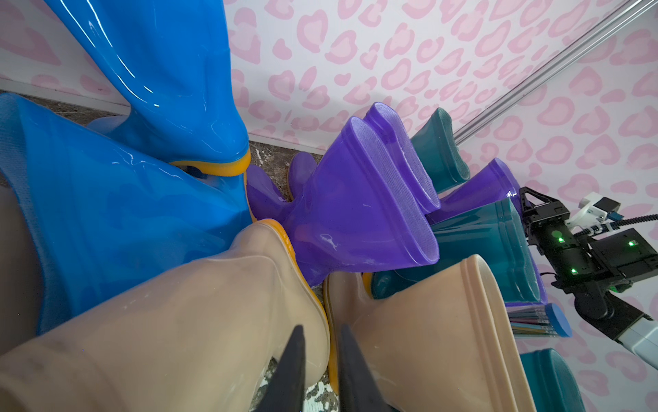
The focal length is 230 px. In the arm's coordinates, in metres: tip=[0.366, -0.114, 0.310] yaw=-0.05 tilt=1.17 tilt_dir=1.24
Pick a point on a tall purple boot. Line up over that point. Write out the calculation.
Tall purple boot: pixel (355, 222)
Where the gripper would land: (245, 354)
Gap right in the picture ≈ 0.100 m
Gap up in the picture ≈ 0.124 m
Picture right, in the arm's axes = (cos(yaw), sin(yaw)) = (cos(-0.05), sin(-0.05)) = (0.999, -0.050)
Picture up, in the arm's axes = (-sin(yaw), cos(yaw)) = (0.050, 0.999)
Move = gap right × picture right + gap up × picture up = 0.100 × (0.999, -0.050) + 0.124 × (0.050, 0.999) = (0.106, 0.119) m
Goal = tip + move = (0.366, -0.114) + (0.106, 0.119) = (0.472, 0.005) m
Distance to move = √(0.106² + 0.119²) = 0.159 m
Lined up before the move (within 0.02 m)? 0.159 ≥ 0.02, so no
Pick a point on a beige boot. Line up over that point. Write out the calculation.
Beige boot: pixel (435, 338)
Where the gripper would land: (245, 354)
Gap right in the picture ≈ 0.208 m
Gap up in the picture ≈ 0.019 m
Picture right, in the arm's axes = (cos(yaw), sin(yaw)) = (cos(-0.05), sin(-0.05)) = (0.999, -0.050)
Picture up, in the arm's axes = (-sin(yaw), cos(yaw)) = (0.050, 0.999)
Move = gap right × picture right + gap up × picture up = 0.208 × (0.999, -0.050) + 0.019 × (0.050, 0.999) = (0.209, 0.009) m
Goal = tip + move = (0.366, -0.114) + (0.209, 0.009) = (0.575, -0.105) m
Distance to move = √(0.209² + 0.009²) = 0.209 m
Lined up before the move (within 0.02 m)? 0.209 ≥ 0.02, so no
